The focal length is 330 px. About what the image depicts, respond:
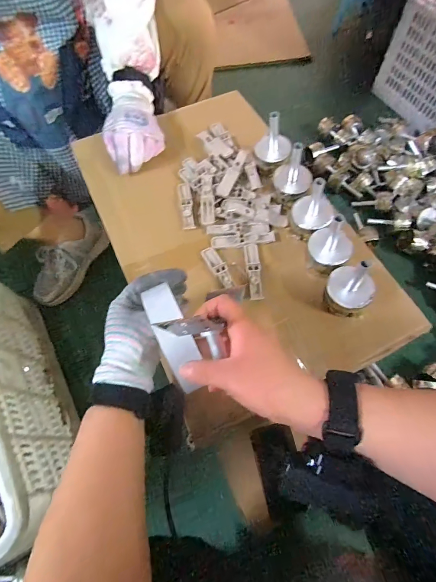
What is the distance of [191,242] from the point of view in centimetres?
56.1

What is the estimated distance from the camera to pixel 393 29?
1.059 metres

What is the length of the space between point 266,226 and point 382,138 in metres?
0.788

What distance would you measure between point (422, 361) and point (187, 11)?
2.983ft

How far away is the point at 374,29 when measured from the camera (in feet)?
3.694

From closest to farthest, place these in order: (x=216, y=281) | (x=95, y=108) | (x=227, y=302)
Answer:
(x=227, y=302) → (x=216, y=281) → (x=95, y=108)

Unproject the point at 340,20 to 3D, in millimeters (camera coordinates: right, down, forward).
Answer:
(484, -1066, 1246)

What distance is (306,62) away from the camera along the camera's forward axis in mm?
1331

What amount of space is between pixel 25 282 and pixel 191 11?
0.692 m

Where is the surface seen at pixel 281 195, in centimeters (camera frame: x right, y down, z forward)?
(10.3, -15.4, 51.8)

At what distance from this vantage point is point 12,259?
2.537ft

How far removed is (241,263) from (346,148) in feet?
2.516

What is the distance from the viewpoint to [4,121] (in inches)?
26.90

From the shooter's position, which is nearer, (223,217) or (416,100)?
(223,217)

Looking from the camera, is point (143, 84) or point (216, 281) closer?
point (216, 281)

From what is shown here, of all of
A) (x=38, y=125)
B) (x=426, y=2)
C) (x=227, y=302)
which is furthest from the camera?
(x=426, y=2)

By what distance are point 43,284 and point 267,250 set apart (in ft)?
1.981

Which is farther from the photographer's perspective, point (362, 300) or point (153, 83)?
point (153, 83)

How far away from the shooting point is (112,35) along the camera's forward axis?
59.3 cm

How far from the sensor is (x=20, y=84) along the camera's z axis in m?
0.627

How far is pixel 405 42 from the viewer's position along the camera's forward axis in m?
1.028

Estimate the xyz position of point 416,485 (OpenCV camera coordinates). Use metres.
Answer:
(0.157, 0.153, 0.254)

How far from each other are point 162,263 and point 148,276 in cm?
15.8
